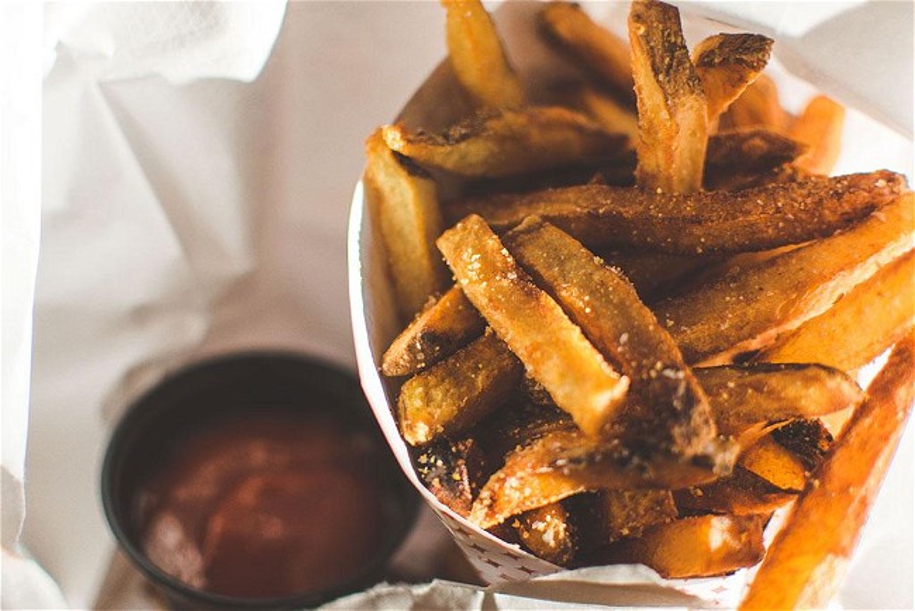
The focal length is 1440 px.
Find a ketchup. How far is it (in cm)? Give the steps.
Location: (263, 506)
Opposite edges: (140, 520), (379, 492)
Span in pixels = sqrt((379 - 140)**2 + (520 - 492)**2) = 241 px
Real span ~ 5.5 cm
Distance from the camera = focal length * real span / span in pixels = 1440 * 5.5 / 241 = 32.9 cm
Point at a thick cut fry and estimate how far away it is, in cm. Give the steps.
Location: (694, 213)
Opposite edges: (449, 217), (901, 187)
Span in pixels = sqrt((901 - 449)**2 + (217 - 187)**2) = 453 px
Real span ~ 8.1 cm
Distance from the camera = focal length * real span / span in pixels = 1440 * 8.1 / 453 = 25.7 cm
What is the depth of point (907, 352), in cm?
25.6
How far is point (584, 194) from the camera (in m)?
0.265
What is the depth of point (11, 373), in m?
0.262
